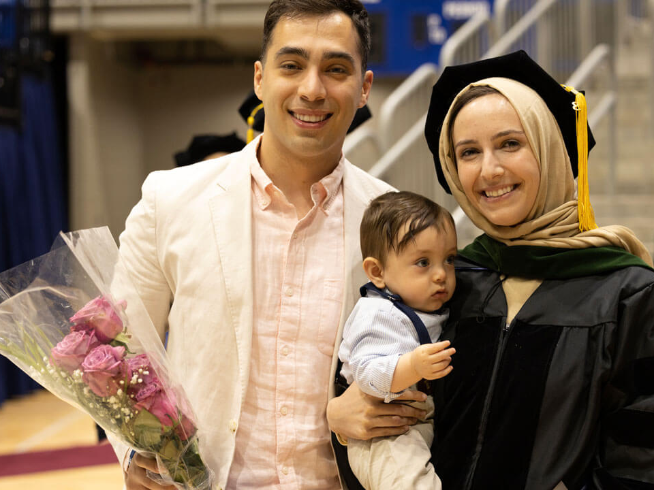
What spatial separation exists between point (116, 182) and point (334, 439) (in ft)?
31.9

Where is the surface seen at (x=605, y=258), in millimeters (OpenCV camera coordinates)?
(577, 27, 1744)

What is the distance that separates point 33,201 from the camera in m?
8.50

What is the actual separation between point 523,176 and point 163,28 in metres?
8.45

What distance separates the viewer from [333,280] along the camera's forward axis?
196cm

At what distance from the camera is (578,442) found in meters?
1.67

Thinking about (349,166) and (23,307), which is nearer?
(23,307)

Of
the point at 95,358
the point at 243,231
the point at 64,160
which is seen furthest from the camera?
the point at 64,160

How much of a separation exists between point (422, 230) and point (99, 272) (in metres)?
0.70

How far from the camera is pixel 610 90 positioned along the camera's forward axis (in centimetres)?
596

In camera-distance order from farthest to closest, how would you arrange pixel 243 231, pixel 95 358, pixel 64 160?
pixel 64 160 → pixel 243 231 → pixel 95 358

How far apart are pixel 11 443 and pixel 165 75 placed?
22.3 feet

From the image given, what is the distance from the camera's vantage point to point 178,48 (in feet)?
38.4

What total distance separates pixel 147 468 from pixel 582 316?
0.96 meters

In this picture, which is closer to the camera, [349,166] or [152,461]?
[152,461]

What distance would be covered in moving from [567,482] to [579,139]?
28.8 inches

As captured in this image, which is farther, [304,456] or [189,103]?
[189,103]

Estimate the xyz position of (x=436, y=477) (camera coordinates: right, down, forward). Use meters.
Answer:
(0.23, 0.49, 1.78)

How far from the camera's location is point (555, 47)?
6217 millimetres

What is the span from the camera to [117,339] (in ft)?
5.68

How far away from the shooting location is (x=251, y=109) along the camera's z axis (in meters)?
2.80

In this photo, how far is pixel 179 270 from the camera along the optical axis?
1923 mm

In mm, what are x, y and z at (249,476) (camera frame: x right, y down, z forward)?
(-173, 518, 1869)
